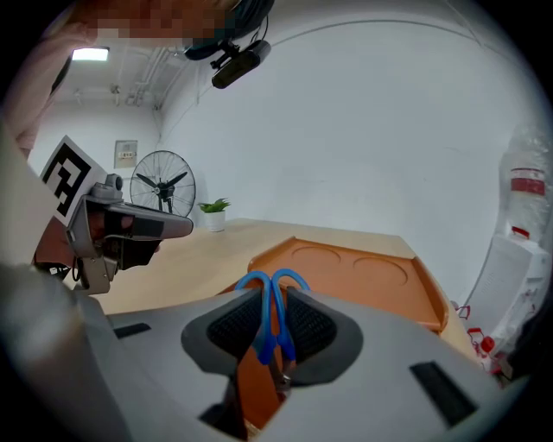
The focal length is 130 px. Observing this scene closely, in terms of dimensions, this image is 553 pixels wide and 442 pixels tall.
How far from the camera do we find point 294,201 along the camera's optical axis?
2.305 ft

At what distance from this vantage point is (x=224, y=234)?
0.576 m

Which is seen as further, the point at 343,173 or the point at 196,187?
the point at 196,187

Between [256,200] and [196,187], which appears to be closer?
[256,200]

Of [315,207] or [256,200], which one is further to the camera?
[256,200]

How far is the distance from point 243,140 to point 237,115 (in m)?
0.234

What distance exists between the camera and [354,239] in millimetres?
465

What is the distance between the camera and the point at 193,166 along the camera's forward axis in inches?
47.44

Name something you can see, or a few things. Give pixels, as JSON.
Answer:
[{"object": "blue scissors", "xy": [270, 318]}]

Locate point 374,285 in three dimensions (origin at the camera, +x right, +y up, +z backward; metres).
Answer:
(0.124, -0.079, -0.134)

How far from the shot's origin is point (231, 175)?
925 millimetres

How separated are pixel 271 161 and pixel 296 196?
10.19 inches

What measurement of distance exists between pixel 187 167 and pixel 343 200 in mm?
1263

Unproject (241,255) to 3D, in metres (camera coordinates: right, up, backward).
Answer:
(-0.104, -0.097, -0.375)

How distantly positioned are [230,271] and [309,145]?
0.651 m

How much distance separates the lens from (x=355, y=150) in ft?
1.600

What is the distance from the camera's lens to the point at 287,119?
0.615 m

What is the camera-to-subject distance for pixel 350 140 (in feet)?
1.599
